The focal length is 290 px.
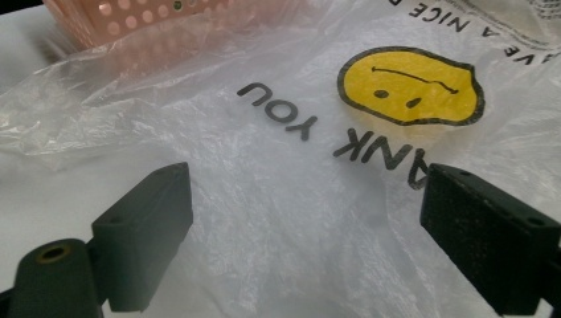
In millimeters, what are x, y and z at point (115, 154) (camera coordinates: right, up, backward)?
(-123, 3, -215)

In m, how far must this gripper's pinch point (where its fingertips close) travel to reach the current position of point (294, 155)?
0.10

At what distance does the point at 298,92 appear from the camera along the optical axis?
0.825 feet

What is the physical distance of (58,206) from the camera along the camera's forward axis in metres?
0.19

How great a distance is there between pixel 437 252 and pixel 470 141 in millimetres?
86

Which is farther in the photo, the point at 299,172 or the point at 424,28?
the point at 424,28

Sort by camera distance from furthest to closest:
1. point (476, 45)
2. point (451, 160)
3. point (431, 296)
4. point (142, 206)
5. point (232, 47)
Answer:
point (232, 47) > point (476, 45) > point (451, 160) > point (431, 296) > point (142, 206)

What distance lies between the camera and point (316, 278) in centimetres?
15.1

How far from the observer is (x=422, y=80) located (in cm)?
23.0

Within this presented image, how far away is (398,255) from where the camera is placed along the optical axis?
0.15m

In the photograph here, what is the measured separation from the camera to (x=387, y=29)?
0.878 feet

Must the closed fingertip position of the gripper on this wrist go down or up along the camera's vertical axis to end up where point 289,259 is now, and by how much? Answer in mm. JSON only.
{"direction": "down", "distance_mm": 49}

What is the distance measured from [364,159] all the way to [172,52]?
20.8cm

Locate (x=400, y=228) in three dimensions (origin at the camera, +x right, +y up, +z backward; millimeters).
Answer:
(69, -40, -165)

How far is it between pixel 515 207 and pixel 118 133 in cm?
24.8

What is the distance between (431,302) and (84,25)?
0.30 meters

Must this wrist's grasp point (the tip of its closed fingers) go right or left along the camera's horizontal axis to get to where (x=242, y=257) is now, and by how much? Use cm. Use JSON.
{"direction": "left", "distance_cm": 3.0}

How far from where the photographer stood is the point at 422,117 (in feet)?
0.69

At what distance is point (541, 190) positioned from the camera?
17.1 cm

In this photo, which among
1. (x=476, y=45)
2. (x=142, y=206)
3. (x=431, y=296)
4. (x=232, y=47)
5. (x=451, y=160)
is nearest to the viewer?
(x=142, y=206)

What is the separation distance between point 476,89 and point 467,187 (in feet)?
0.58

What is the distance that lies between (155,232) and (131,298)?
0.051ft

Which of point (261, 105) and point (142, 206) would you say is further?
point (261, 105)

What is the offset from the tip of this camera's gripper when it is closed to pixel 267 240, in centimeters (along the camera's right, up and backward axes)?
(-1.6, -4.1, -5.5)

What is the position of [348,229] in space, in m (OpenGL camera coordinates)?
(0.040, -0.042, -0.168)

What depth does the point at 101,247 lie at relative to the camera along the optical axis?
0.06 m

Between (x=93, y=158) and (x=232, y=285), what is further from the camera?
(x=93, y=158)
